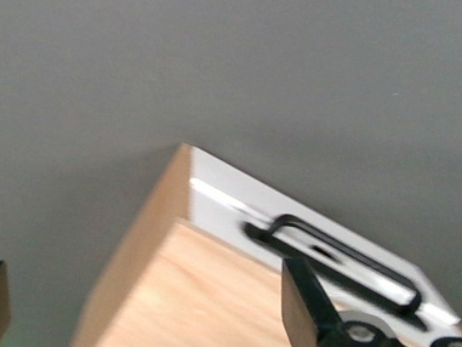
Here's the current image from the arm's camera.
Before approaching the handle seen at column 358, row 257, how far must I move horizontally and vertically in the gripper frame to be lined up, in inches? 7 inches right; 4 inches down
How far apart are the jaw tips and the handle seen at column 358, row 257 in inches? approx 13 inches
